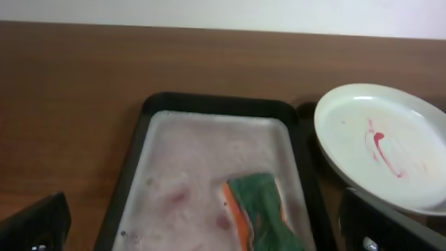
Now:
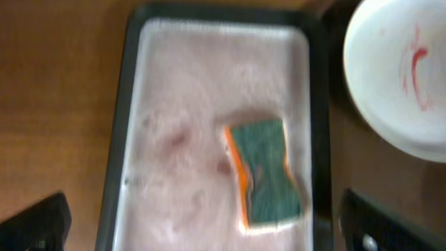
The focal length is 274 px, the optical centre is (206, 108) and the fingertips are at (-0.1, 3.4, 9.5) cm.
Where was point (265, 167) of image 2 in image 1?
[263, 213]
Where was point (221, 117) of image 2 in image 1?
[219, 179]
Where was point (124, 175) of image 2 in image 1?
[122, 227]
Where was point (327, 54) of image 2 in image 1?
[305, 140]
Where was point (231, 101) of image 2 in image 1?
[227, 167]
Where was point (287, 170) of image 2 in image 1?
[286, 223]
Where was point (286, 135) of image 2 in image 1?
[280, 193]
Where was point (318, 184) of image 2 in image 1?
[319, 236]
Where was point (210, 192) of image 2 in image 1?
[210, 247]
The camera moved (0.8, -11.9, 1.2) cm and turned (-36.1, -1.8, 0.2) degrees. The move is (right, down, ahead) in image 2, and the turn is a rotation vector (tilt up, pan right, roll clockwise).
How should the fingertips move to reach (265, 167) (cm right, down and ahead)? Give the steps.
Match in image 1: (263, 213)
Lens distortion: small
With the camera's turn undone = (263, 213) rotated by (36.1, 1.8, -0.2) degrees = (270, 34)
Disparity in y = 34 - 167 = -133 px
Pixels from centre = 34 - 108 = -74 px
Depth = (focal length * move down - pixels from centre * move ahead) / disparity = (274 * (-11.9) - (-74) * 1.2) / (-133) = (-3260.6 - (-88.8)) / (-133) = -3171.8 / (-133) = 23.8 cm
Right of the camera = (x - centre x) * depth / focal length = (265 - 206) * 23.8 / 274 = 5.1 cm
Down from the camera = (y - centre y) * depth / focal length = (167 - 108) * 23.8 / 274 = 5.1 cm
From the fingertips = (right, down, depth) - fingertips = (5.1, 5.1, 23.8) - (-0.1, 3.4, 9.5) = (5.2, 1.7, 14.3) cm
Between the fingers? no
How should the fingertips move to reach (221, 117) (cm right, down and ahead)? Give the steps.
Match in image 1: (219, 179)
Lens distortion: small
With the camera's turn undone = (219, 179) rotated by (36.1, 1.8, -0.2) degrees = (229, 0)
Disparity in y = 0 - 117 = -117 px
Pixels from centre = 0 - 108 = -108 px
Depth = (focal length * move down - pixels from centre * move ahead) / disparity = (274 * (-11.9) - (-108) * 1.2) / (-117) = (-3260.6 - (-129.6)) / (-117) = -3131 / (-117) = 26.8 cm
Right of the camera = (x - centre x) * depth / focal length = (221 - 206) * 26.8 / 274 = 1.5 cm
Down from the camera = (y - centre y) * depth / focal length = (117 - 108) * 26.8 / 274 = 0.9 cm
From the fingertips = (right, down, depth) - fingertips = (1.5, 0.9, 26.8) - (-0.1, 3.4, 9.5) = (1.6, -2.5, 17.3) cm
Between the fingers? no
